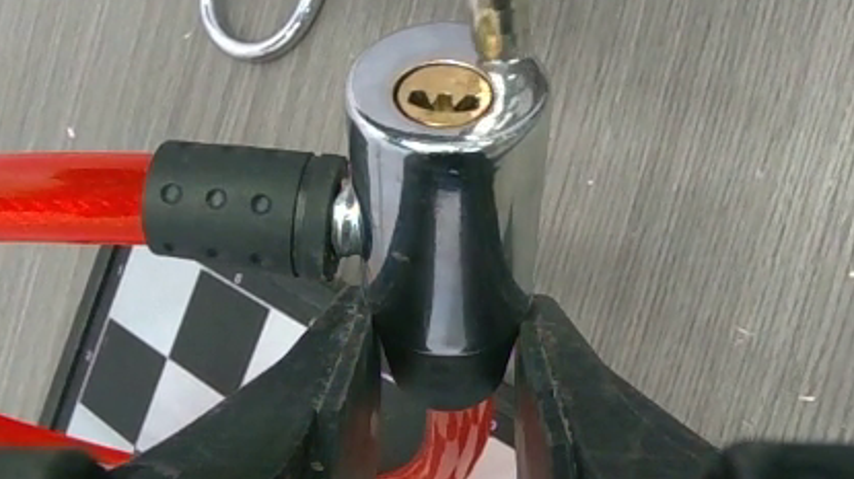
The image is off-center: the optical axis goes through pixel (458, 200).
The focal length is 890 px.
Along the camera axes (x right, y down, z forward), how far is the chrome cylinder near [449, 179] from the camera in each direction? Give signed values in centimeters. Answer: (-0.1, -0.2, 10.0)
